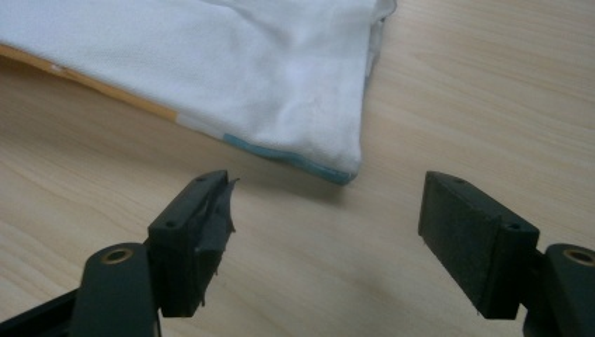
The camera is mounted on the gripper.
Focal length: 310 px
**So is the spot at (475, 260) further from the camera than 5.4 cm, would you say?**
yep

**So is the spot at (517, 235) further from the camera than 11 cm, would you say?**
nope

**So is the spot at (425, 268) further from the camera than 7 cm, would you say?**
yep

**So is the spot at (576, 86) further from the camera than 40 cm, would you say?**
nope

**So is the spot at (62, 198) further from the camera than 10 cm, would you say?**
yep

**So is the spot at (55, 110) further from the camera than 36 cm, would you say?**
nope

